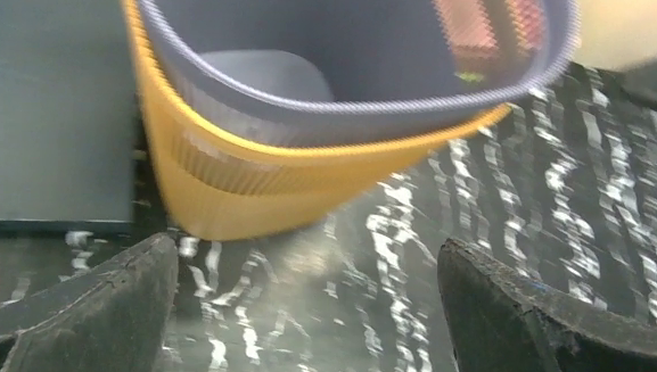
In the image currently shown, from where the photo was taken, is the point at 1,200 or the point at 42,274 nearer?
the point at 1,200

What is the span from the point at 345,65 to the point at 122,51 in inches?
9.15

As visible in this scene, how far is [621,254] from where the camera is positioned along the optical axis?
692 mm

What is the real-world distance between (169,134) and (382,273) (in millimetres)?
349

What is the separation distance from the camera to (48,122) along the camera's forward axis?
0.46 meters

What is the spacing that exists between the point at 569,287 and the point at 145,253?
2.116 ft

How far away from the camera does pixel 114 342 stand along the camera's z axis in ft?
0.34

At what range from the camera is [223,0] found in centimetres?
45.6

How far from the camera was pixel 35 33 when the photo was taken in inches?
18.93

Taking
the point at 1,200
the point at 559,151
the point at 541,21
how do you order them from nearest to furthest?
the point at 541,21
the point at 1,200
the point at 559,151

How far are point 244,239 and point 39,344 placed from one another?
45.4 cm

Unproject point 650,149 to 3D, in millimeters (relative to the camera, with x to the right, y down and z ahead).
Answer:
(505, -57, 781)

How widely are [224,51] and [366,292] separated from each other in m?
0.31

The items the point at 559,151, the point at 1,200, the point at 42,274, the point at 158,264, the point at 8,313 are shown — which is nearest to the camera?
the point at 8,313

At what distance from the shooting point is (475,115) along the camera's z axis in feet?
0.89

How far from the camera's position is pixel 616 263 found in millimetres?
683

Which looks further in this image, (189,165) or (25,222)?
(25,222)

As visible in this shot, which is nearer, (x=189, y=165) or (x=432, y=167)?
(x=189, y=165)

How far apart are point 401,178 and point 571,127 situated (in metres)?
0.31

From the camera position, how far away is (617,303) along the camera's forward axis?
0.67 meters

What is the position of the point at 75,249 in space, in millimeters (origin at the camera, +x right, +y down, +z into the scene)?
(-246, 62, 469)

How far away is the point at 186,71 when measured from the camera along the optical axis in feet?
0.67

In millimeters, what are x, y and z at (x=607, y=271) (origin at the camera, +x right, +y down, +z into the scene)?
(378, 116, 673)
